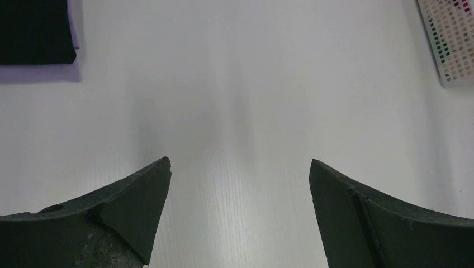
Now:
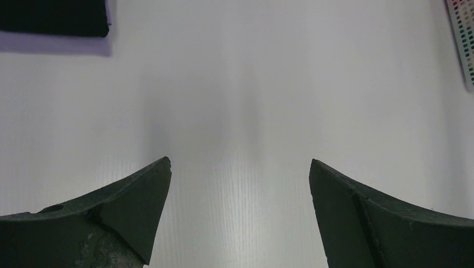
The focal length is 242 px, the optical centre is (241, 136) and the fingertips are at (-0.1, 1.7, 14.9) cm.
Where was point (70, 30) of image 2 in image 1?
[33, 59]
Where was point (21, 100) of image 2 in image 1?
out of view
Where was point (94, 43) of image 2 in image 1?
[62, 70]
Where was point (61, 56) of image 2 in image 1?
[26, 86]
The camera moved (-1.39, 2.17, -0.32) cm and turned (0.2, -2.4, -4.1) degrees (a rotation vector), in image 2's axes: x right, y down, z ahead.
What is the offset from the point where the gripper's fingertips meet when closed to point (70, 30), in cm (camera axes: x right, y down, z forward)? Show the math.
Match in image 1: (33, 59)
Lens distortion: small
With the camera's turn undone = (33, 59) rotated by (-0.2, 2.4, 4.1) degrees = (56, 49)
Disparity in y = 49 - 30 = 19 px
Pixels from centre = 49 - 136 = -87 px
Depth = (focal length * move down - pixels from centre * move ahead) / disparity = (242 * 2.17 - (-87) * (-0.32)) / 19 = (525.14 - 27.84) / 19 = 497.3 / 19 = 26.2 cm
Right of the camera: about -18.8 cm
Down from the camera: about -11.7 cm
Offset = (right, down, depth) - fingertips = (-18.8, -11.7, 26.2) - (-0.1, 1.7, 14.9) = (-18.7, -13.4, 11.3) cm
Is that point where the fingertips would close? no
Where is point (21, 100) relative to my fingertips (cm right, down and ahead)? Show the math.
Match in image 1: out of view, so can't triangulate
Depth: about 26.1 cm
Right of the camera: about -24.1 cm
Down from the camera: about -3.9 cm
Offset = (right, down, depth) - fingertips = (-24.1, -3.9, 26.1) - (-0.1, 1.7, 14.9) = (-24.0, -5.6, 11.2) cm
Is that point where the fingertips would close? no
